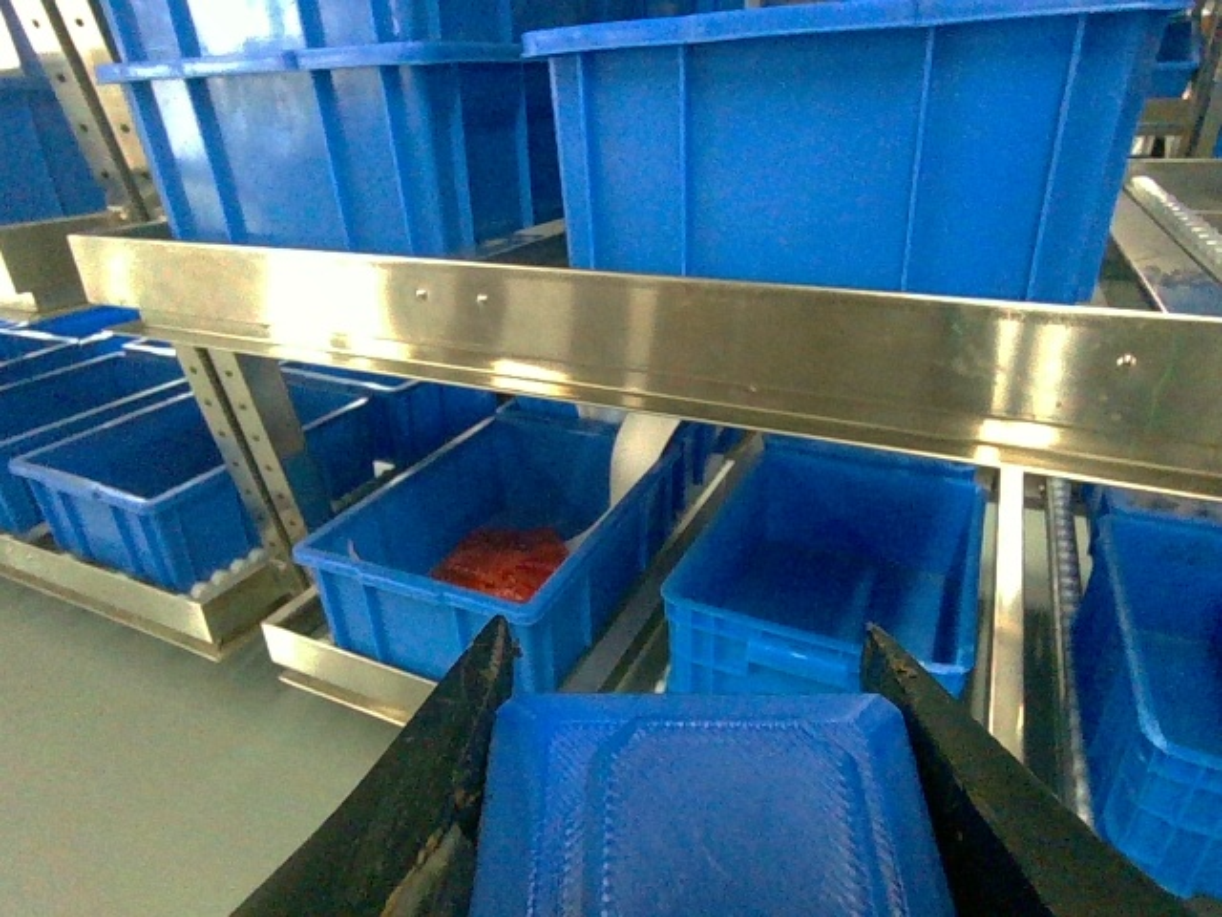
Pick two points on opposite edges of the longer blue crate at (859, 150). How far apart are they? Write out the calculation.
Real size ≈ 32.4 cm
Endpoints: (560, 150), (1127, 150)
Apparent size = 1127 − 560 = 567 px
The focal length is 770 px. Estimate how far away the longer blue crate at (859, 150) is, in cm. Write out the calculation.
Distance = focal length × real size ÷ apparent size = 770 × 32.4 ÷ 567 = 44.0 cm
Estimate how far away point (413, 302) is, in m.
0.612
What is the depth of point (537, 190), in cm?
71.8
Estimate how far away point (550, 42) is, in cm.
46.6
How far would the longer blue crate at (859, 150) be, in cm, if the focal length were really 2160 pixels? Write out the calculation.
Distance = focal length × real size ÷ apparent size = 2160 × 32.4 ÷ 567 = 123.4 cm
